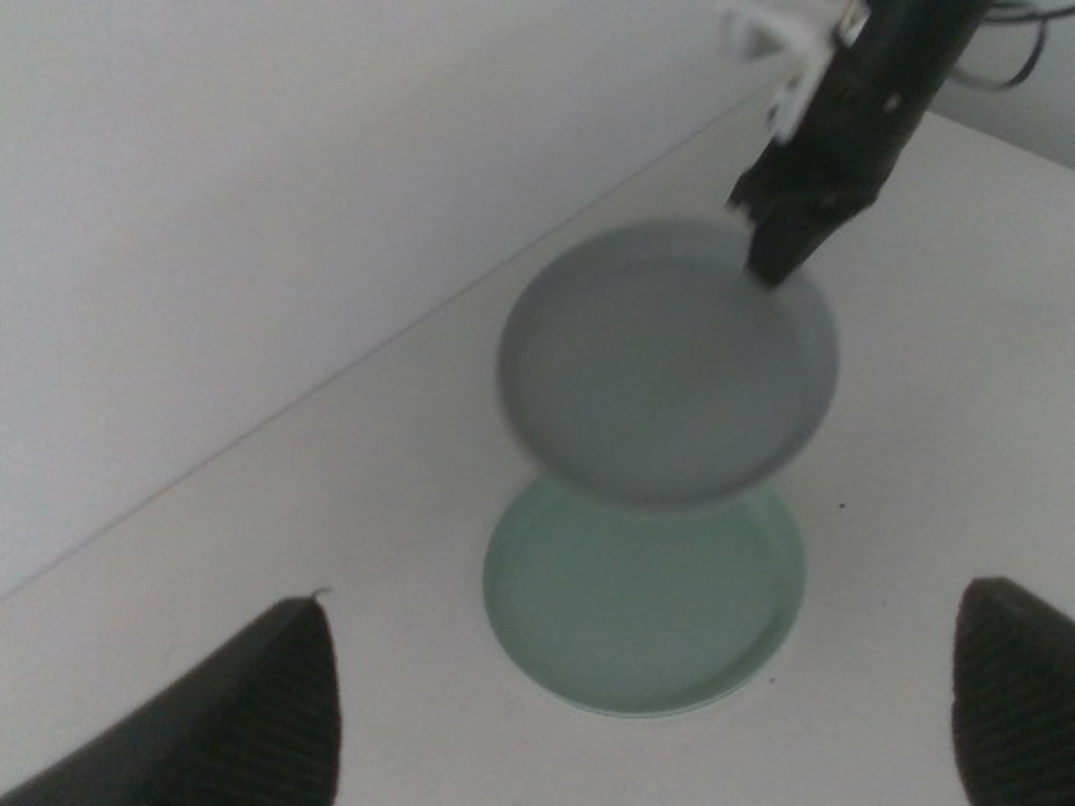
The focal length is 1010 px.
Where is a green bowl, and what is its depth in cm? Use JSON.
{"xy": [646, 616], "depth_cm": 58.3}
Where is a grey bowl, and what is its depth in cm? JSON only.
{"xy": [666, 368], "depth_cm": 54.5}
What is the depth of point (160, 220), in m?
0.594
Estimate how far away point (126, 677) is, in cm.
60.8
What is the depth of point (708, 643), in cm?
56.6
